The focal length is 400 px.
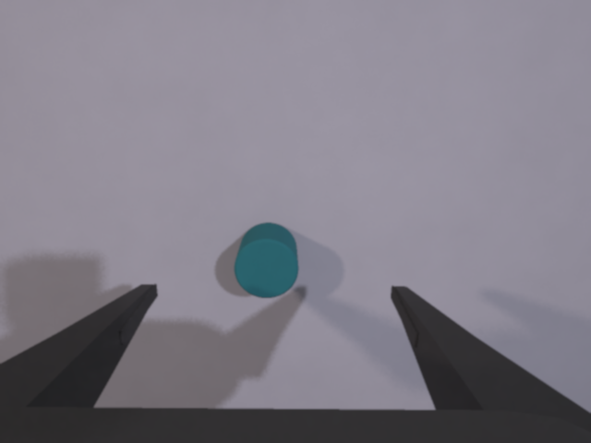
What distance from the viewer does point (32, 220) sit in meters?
0.218

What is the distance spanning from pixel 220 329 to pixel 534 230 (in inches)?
7.56

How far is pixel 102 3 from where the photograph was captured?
0.188 m

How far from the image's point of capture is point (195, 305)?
0.235 metres

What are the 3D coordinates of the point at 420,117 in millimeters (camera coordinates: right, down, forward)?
(65, -54, 207)

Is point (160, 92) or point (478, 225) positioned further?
point (478, 225)

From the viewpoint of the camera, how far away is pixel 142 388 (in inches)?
9.89

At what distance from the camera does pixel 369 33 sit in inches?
7.65

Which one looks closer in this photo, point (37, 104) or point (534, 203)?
point (37, 104)

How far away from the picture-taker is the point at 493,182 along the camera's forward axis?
0.218 metres

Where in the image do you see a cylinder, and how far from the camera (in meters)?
(267, 260), 0.196 meters

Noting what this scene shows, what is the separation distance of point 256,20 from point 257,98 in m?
0.036

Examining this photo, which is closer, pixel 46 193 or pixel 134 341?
pixel 46 193

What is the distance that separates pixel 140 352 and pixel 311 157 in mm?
157

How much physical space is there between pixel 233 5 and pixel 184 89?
4.6 centimetres

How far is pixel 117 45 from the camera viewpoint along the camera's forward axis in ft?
0.633

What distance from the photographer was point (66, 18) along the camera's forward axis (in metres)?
0.189

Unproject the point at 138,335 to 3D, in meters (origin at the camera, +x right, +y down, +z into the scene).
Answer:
(-0.095, 0.069, 0.240)
